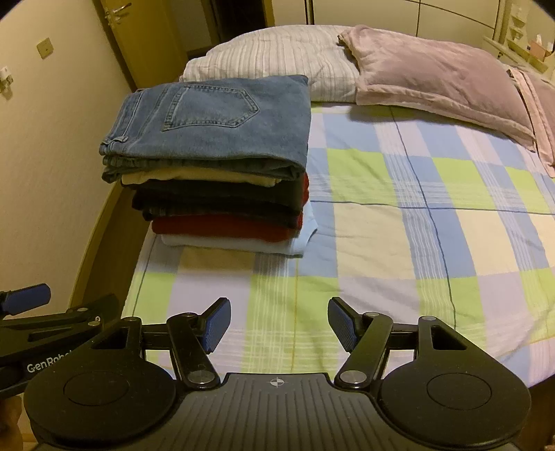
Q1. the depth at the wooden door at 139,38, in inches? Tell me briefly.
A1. 42.0 in from the camera.

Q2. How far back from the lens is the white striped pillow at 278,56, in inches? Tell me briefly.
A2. Roughly 25.3 in.

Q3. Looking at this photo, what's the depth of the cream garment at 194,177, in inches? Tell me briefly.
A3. Estimated at 12.9 in.

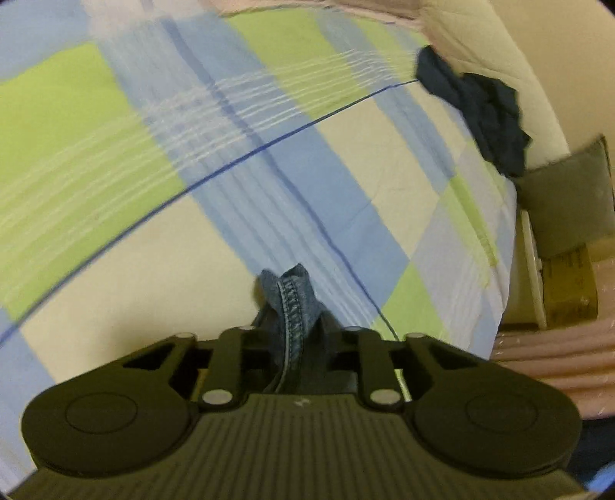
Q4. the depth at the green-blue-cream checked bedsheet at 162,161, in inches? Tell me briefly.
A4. 6.6 in from the camera.

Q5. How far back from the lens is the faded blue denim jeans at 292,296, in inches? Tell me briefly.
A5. Roughly 6.3 in.

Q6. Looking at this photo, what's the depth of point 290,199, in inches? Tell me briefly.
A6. Estimated at 8.8 in.

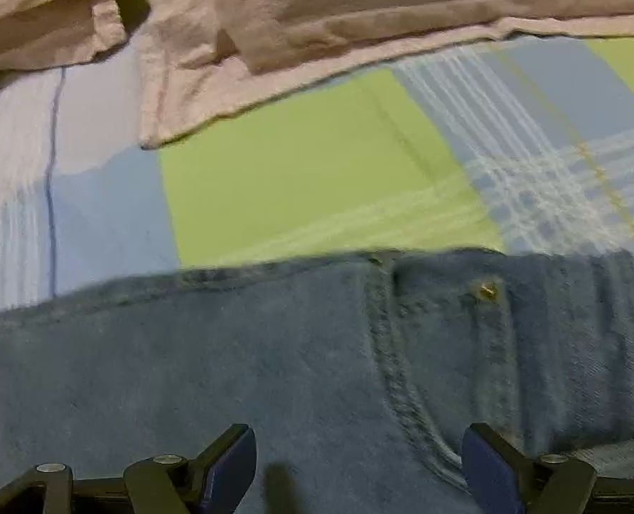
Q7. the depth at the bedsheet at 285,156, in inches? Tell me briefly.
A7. 10.1 in from the camera.

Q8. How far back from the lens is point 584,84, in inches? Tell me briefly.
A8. Roughly 10.5 in.

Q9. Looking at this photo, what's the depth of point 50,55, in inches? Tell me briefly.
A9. Estimated at 13.8 in.

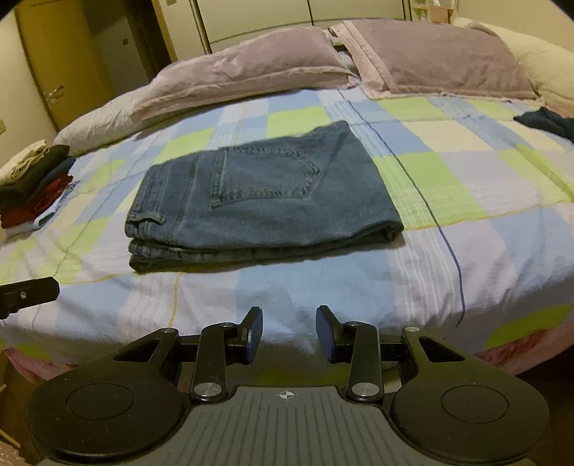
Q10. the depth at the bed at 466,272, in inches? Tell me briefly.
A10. 7.6 in from the camera.

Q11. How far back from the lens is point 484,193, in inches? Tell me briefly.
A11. Roughly 10.2 in.

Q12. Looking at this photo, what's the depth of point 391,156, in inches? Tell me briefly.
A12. Estimated at 14.0 in.

